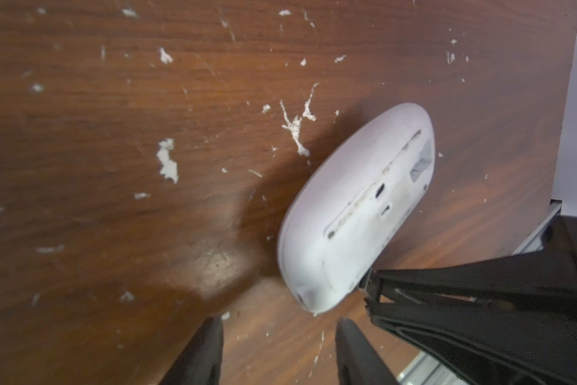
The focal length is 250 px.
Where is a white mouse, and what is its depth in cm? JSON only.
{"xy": [351, 207], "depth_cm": 10.5}
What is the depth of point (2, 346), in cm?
7.4
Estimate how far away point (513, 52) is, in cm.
25.0
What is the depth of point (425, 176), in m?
0.133
